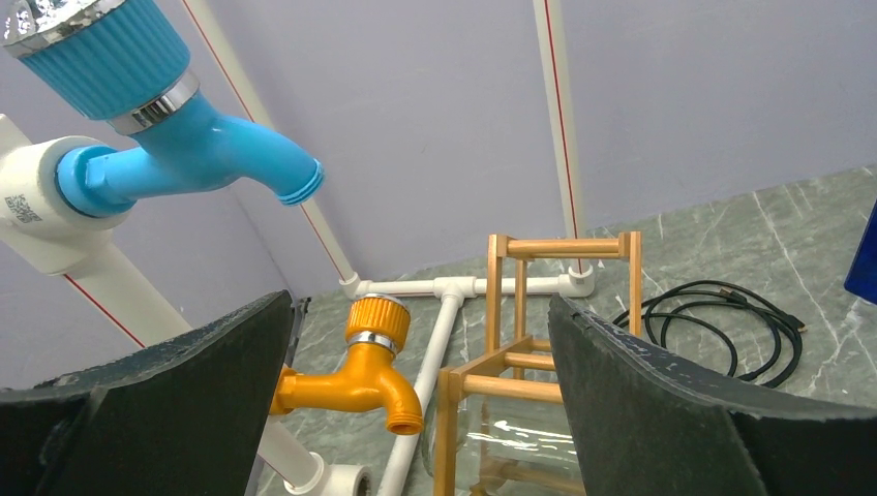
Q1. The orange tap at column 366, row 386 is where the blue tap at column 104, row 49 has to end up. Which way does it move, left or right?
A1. right

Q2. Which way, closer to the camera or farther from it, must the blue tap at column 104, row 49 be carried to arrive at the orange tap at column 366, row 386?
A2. farther

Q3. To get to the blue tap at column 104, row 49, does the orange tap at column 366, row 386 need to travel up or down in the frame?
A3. up

